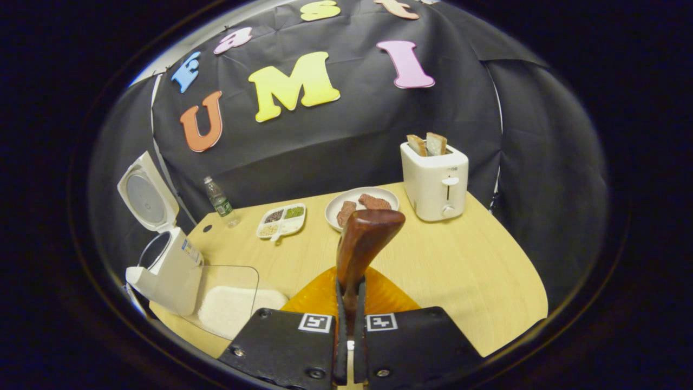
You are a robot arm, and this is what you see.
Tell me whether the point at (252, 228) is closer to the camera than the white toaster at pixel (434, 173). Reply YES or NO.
NO

